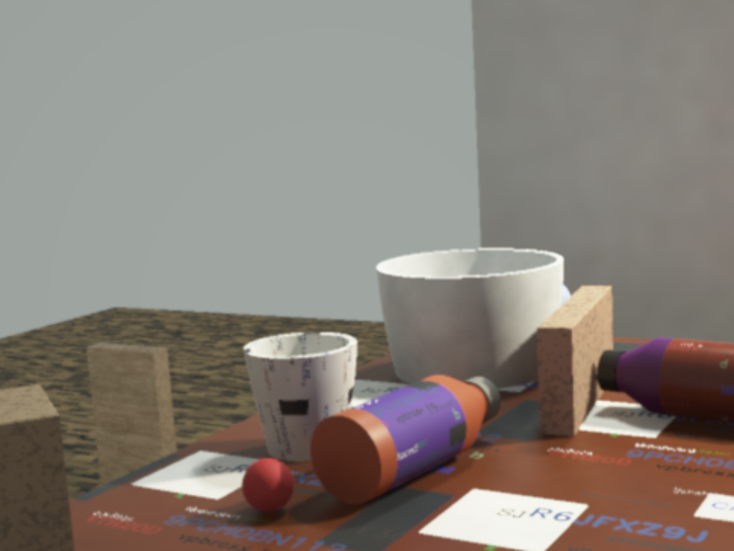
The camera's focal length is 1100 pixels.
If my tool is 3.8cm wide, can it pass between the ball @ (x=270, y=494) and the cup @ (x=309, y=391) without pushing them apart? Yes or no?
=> yes
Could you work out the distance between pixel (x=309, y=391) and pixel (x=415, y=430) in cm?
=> ~8.8cm
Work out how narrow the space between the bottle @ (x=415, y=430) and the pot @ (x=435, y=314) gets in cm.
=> ~10.6cm
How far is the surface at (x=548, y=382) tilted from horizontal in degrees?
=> ~90 degrees
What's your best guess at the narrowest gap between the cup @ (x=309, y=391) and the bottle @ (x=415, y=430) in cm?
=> ~3.1cm
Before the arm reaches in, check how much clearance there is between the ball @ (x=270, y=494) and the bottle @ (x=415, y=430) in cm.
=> ~1.7cm
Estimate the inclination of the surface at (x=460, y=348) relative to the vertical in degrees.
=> ~9 degrees
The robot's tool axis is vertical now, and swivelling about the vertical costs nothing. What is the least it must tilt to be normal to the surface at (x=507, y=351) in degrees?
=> ~81 degrees
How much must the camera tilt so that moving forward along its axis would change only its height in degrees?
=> ~81 degrees
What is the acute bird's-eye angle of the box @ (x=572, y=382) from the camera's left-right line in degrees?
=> ~69 degrees
